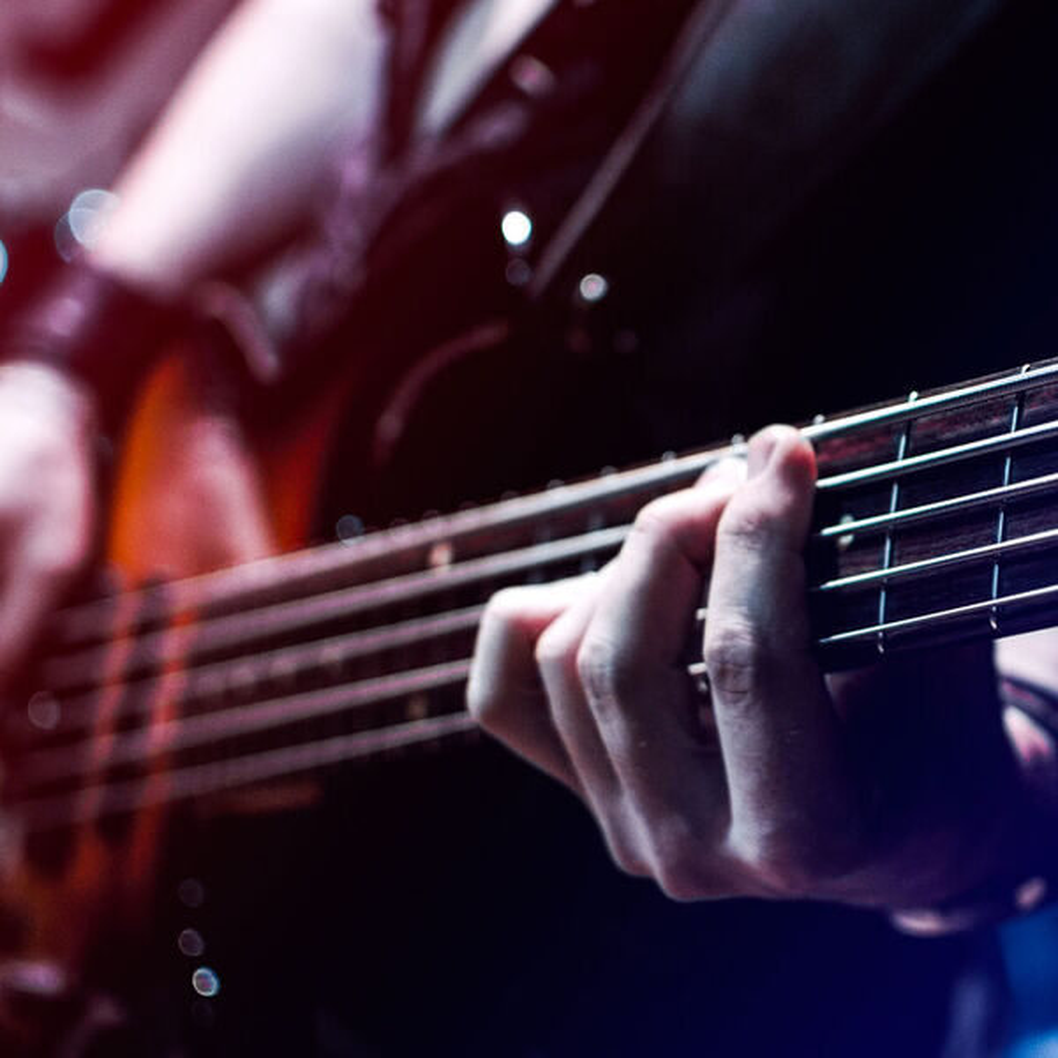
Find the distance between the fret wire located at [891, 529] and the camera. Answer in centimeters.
35.9
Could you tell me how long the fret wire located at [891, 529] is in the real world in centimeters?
5.4
